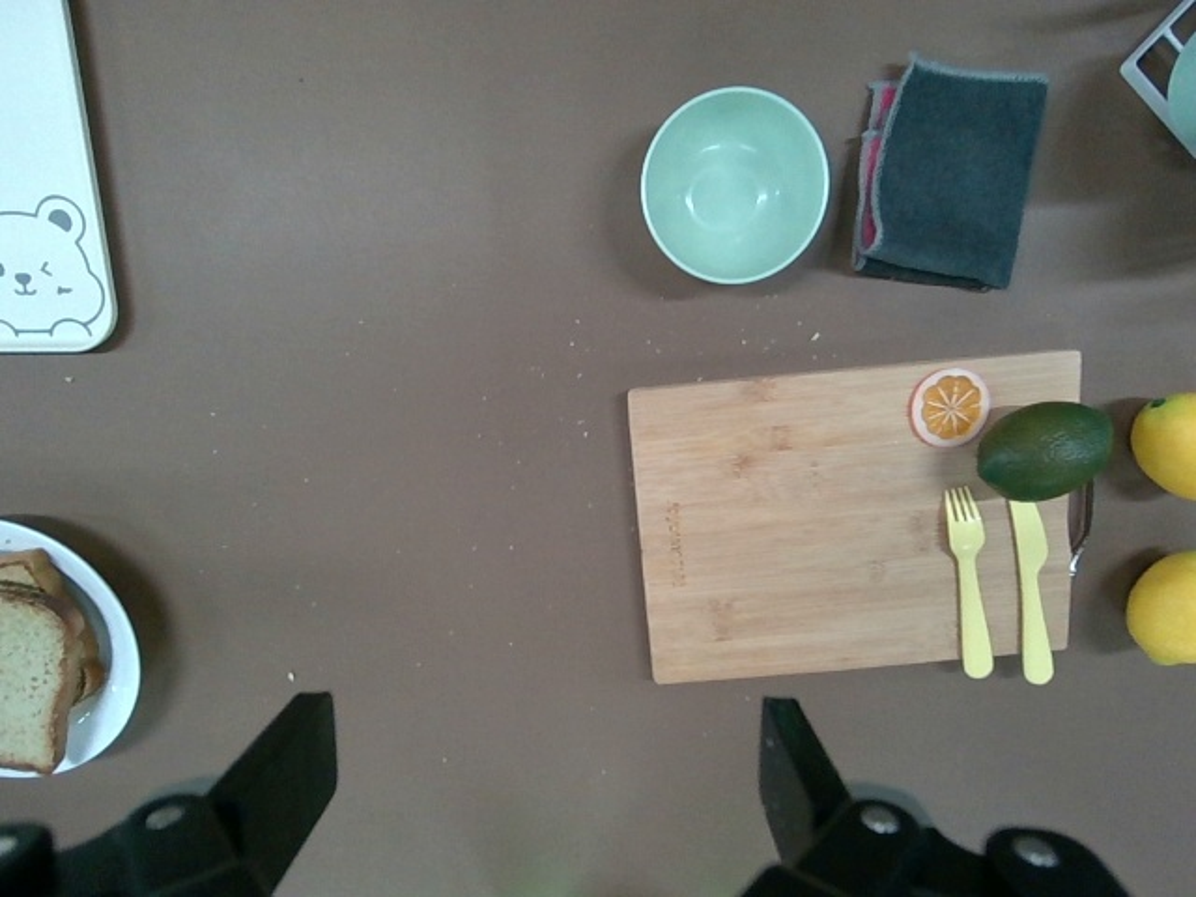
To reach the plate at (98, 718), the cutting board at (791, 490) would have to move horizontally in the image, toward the left.
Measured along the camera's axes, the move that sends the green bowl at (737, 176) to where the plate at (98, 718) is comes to 50.2 cm to the left, 40.5 cm down and 8.9 cm forward.
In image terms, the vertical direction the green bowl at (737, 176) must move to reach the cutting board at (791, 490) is down.
